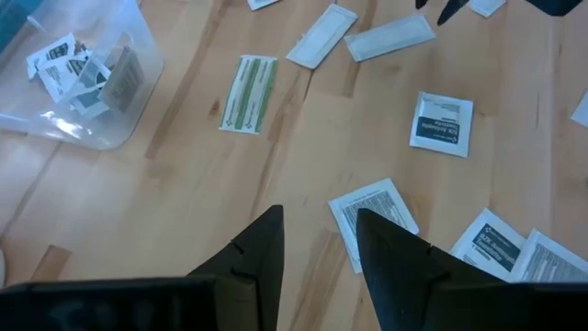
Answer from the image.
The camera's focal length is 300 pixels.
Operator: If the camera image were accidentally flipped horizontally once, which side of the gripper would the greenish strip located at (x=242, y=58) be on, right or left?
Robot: right
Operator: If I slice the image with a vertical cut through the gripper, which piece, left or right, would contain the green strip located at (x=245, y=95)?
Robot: left
